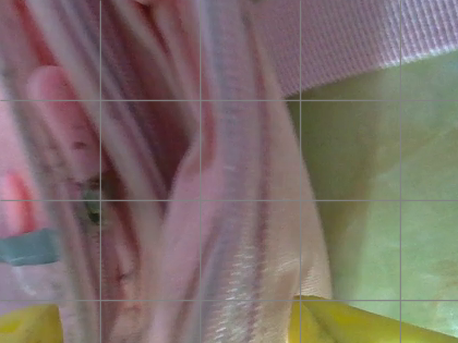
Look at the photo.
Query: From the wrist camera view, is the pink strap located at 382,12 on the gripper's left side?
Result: no
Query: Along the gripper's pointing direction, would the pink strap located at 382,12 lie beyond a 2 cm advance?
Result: yes
